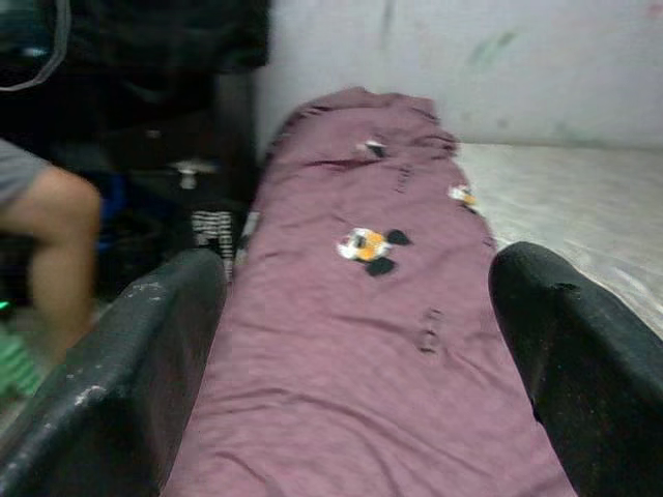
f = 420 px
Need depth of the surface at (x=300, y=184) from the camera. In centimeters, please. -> 93.8 cm
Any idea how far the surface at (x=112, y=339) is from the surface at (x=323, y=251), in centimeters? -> 68.4 cm
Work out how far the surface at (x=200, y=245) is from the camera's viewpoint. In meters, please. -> 1.074 m
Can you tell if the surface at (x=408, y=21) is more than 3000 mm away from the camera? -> No
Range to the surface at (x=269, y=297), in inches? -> 25.2 in
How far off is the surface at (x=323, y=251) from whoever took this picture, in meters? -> 0.746 m
